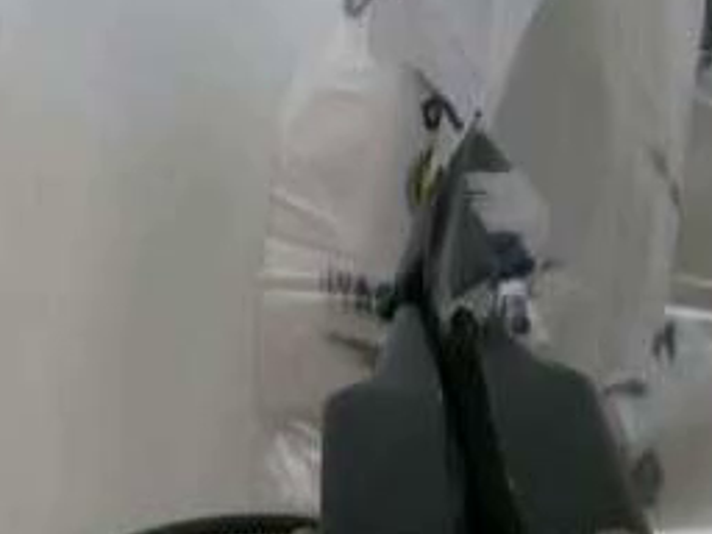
Q1. Tell me by how much the spot at pixel (112, 463) is farther from the camera than the spot at pixel (337, 310). A rough figure will do.
A1. about 18 cm

Q2. Along the viewing direction, how far away is the spot at pixel (59, 90)? A rough figure will do.
A2. about 73 cm

Q3. distance camera the spot at pixel (254, 312)
A rough figure will do.
A3. about 67 cm

Q4. Tell me how far it is between the spot at pixel (254, 126) and the spot at pixel (59, 90). A rough figure will do.
A4. about 18 cm

